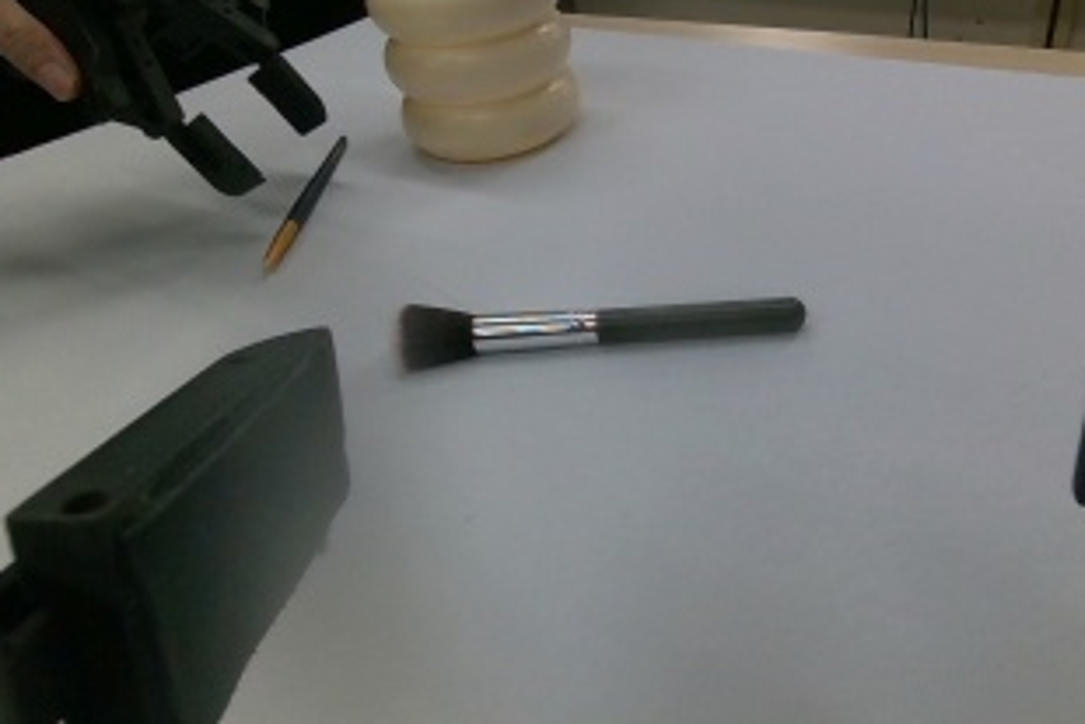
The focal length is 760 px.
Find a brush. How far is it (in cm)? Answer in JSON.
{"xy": [600, 320], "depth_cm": 27.3}
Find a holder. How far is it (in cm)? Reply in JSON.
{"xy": [477, 50], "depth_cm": 37.9}
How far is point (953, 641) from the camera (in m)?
0.173
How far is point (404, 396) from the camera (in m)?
0.266
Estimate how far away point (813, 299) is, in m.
0.284
